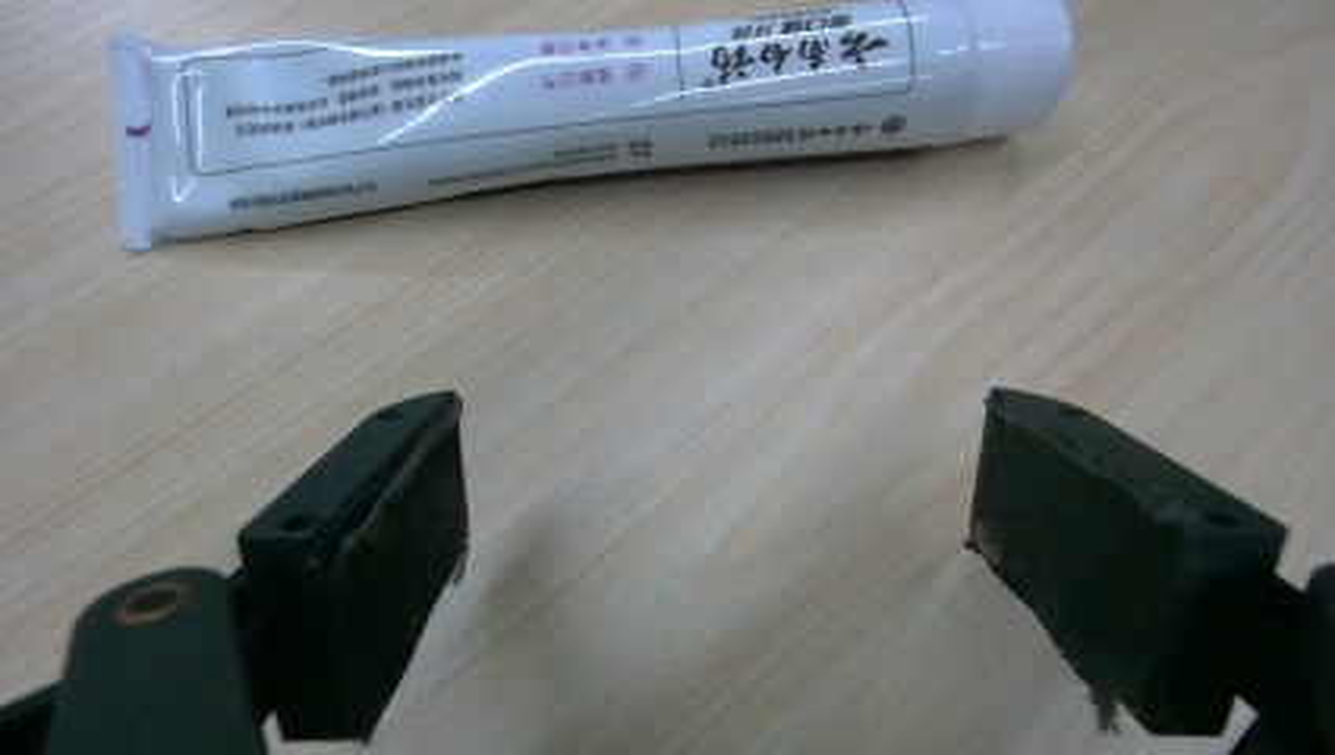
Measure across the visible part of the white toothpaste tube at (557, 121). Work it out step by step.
Physical span ≈ 20.0 cm
Endpoints: (118, 143), (1058, 97)
Apparent span = √((1058 − 118)² + (143 − 97)²) = 941 px
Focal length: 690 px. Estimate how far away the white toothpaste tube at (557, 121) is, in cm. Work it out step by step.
Depth = focal length × physical span / apparent span = 690 × 20.0 / 941 = 14.7 cm
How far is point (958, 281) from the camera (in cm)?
13.8
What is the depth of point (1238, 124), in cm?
15.5
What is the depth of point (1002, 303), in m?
0.135
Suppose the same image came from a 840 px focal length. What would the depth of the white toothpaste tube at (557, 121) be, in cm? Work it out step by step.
Depth = focal length × physical span / apparent span = 840 × 20.0 / 941 = 17.9 cm
